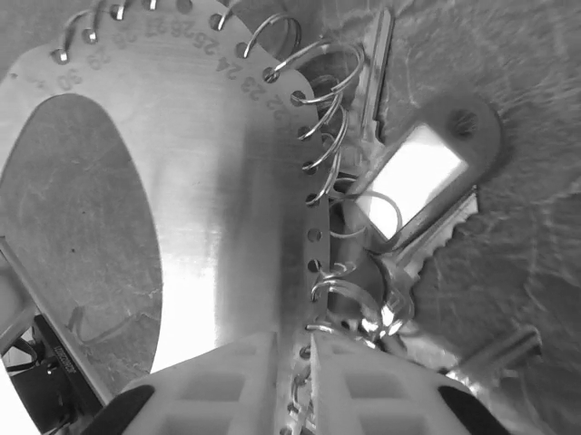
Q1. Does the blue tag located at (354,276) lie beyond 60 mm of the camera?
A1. yes

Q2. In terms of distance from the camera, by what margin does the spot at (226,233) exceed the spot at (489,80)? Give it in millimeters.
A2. 21 mm

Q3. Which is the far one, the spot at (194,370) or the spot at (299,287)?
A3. the spot at (299,287)

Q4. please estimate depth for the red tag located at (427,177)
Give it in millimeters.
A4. 87 mm

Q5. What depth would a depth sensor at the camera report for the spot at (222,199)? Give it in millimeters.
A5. 100 mm

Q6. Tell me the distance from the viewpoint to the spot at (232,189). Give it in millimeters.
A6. 99 mm

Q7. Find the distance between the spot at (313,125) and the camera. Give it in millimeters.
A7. 96 mm

